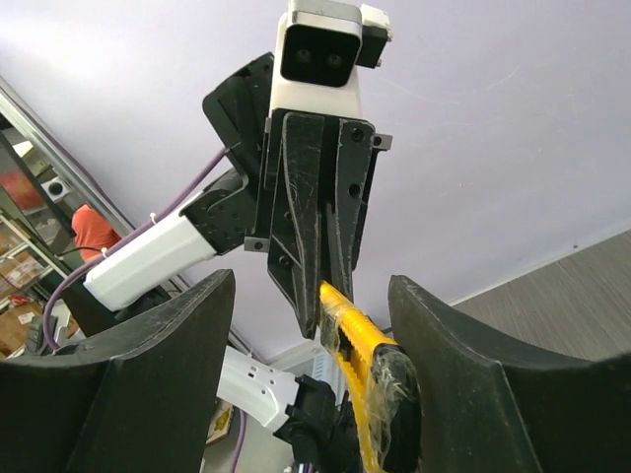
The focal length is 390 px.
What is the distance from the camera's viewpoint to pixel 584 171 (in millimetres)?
627

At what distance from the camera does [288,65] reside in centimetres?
21.9

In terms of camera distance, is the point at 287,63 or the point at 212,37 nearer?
the point at 287,63

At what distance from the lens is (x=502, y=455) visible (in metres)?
0.064

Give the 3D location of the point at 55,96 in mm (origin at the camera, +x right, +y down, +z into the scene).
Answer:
(-451, -242, 659)

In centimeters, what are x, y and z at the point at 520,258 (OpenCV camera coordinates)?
(37.3, 4.1, 70.5)

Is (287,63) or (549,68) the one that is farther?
(549,68)

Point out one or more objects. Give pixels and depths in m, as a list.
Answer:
- knife (370,379): 0.103 m

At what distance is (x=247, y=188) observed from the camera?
12.40 inches

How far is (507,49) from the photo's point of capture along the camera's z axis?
560mm

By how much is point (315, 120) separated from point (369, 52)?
5.0 cm

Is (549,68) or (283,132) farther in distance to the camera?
(549,68)

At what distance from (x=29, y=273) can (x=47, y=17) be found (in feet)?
10.091

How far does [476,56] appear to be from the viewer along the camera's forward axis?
0.569m

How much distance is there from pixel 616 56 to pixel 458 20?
9.11 inches

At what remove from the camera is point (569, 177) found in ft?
2.081

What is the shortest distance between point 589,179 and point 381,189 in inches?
13.44

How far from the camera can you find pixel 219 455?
29.62 inches
